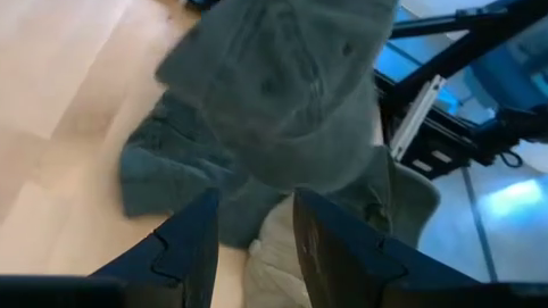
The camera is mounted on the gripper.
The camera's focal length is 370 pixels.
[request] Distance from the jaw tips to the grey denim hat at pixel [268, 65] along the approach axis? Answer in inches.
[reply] I'd say 6.2 in.
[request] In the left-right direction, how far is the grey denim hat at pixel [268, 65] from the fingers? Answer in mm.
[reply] My estimate is 21 mm right.
